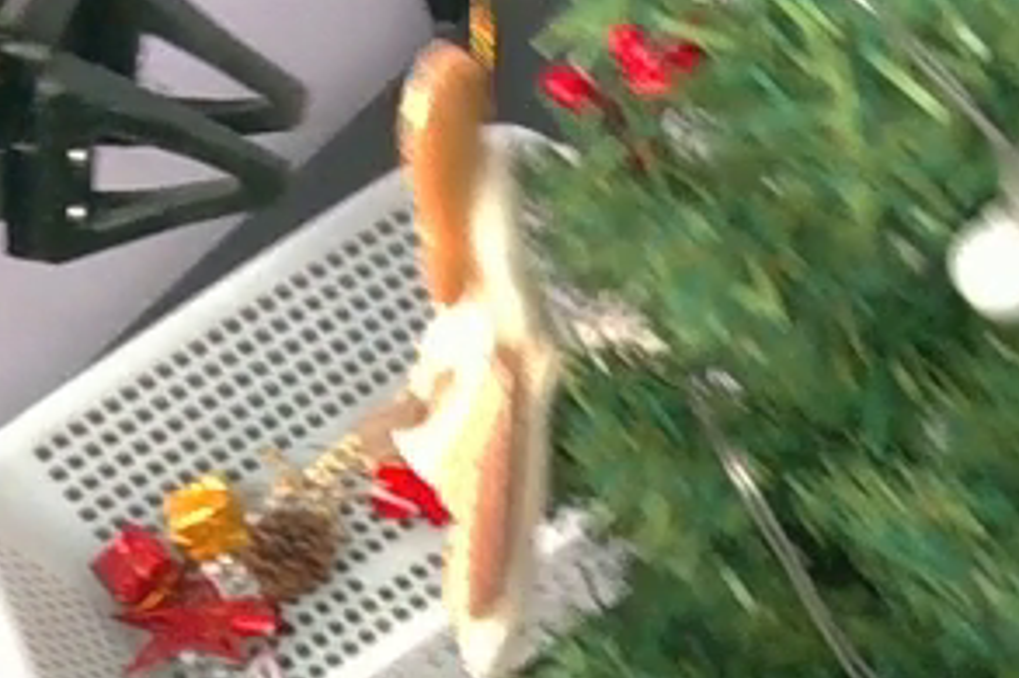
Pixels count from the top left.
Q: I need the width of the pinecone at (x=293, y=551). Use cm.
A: Around 4.4 cm.
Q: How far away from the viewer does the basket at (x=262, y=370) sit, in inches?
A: Around 27.9 in.
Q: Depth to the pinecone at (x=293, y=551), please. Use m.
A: Around 0.656 m.
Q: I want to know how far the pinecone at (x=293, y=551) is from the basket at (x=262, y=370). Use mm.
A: Around 105 mm.
